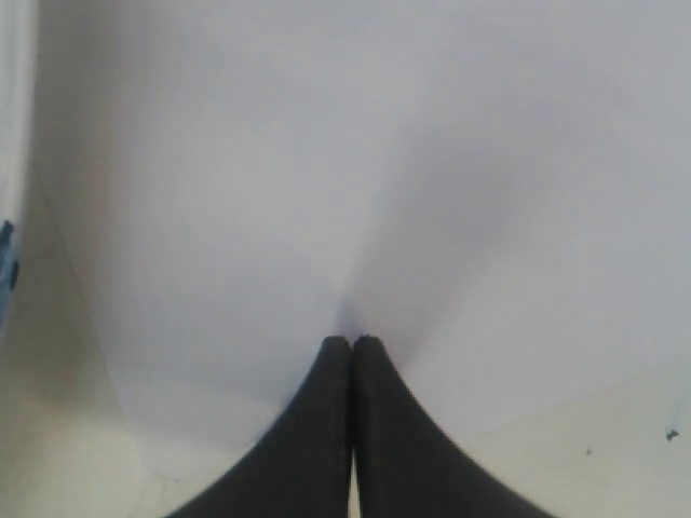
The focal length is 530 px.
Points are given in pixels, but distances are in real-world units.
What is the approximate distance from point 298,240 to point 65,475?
7.2 cm

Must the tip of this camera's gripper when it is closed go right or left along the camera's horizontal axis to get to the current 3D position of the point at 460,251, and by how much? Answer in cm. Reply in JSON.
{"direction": "right", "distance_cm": 2.6}

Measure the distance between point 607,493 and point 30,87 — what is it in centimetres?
16.6

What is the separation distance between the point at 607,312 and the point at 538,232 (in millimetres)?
27

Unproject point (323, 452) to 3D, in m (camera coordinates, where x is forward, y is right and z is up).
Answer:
(0.073, -0.003, -0.030)

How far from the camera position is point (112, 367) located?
4.62 inches

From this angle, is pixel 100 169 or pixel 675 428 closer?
pixel 100 169

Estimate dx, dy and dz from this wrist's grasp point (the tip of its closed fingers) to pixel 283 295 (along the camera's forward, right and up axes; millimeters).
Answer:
(2, -15, 18)

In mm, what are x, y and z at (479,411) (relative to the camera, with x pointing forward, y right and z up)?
(130, 33, -43)

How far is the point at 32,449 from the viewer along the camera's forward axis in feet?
0.383

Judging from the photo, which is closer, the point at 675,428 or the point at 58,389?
the point at 58,389

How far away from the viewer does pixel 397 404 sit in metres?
0.087

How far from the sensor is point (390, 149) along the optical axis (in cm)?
12.3

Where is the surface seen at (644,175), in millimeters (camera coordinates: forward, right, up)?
(132, 74, 15)

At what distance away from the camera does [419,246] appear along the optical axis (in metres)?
0.125

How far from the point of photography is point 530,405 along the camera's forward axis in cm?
13.1

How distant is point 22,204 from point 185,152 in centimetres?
3.4

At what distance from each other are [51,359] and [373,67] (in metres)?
0.095

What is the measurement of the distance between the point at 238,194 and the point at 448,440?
69 mm

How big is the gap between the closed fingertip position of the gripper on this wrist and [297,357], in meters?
0.013

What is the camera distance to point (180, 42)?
11.7 centimetres

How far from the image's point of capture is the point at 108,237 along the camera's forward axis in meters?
0.116

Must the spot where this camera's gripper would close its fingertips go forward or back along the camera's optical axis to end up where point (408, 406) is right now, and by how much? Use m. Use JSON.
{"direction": "back", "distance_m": 0.033}

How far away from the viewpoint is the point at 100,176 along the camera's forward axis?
116mm
